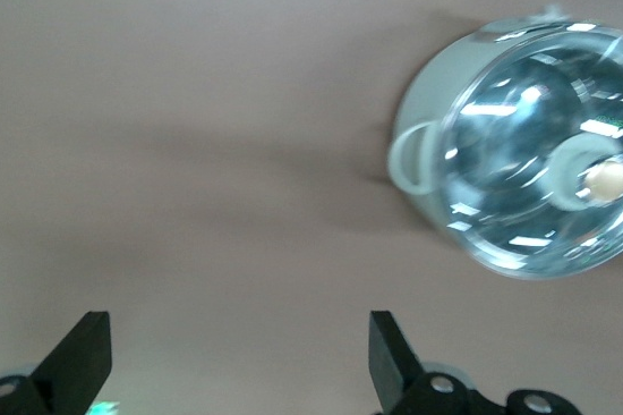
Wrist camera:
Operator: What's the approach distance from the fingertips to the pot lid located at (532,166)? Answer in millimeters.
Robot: 302 mm.
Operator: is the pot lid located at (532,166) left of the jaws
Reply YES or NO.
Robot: NO.
